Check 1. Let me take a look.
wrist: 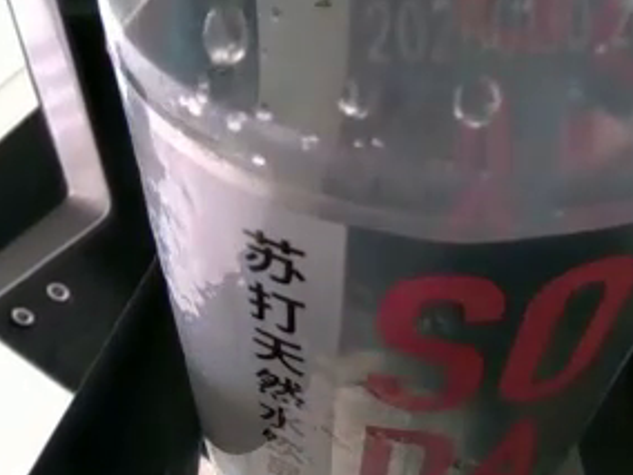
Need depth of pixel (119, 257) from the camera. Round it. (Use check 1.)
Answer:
0.16 m.
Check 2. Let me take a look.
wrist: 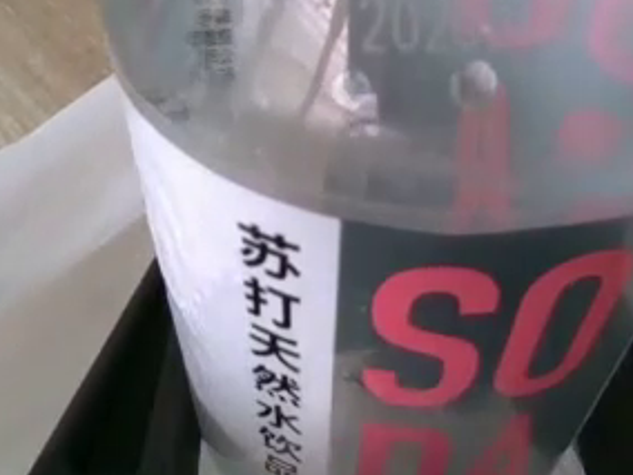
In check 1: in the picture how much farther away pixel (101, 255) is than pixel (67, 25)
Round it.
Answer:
0.03 m.
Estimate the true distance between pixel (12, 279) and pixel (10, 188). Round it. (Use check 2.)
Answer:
0.02 m.
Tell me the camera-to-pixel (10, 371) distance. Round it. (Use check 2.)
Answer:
0.17 m.
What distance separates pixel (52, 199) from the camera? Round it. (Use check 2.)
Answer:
0.18 m.
